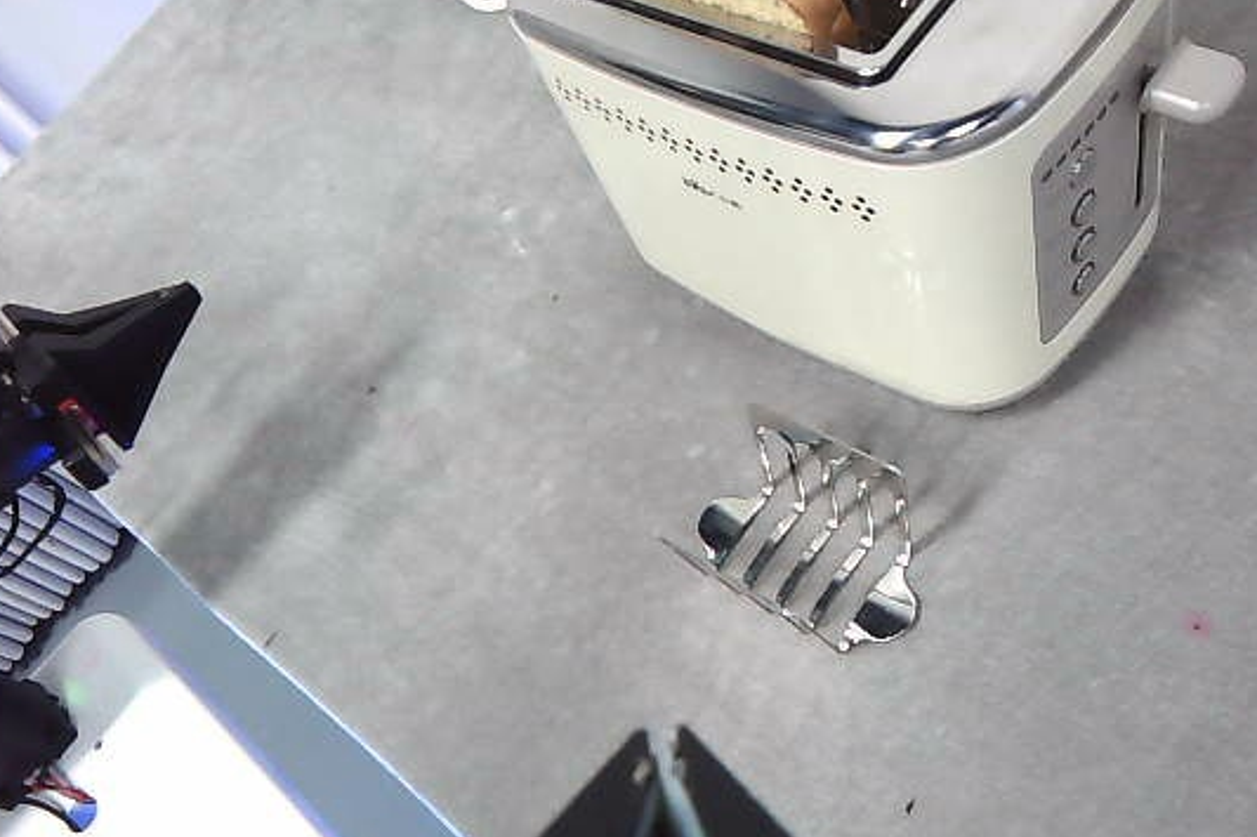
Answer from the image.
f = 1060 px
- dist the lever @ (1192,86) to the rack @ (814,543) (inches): 8.9
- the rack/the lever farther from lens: rack
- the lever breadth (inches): 1.1
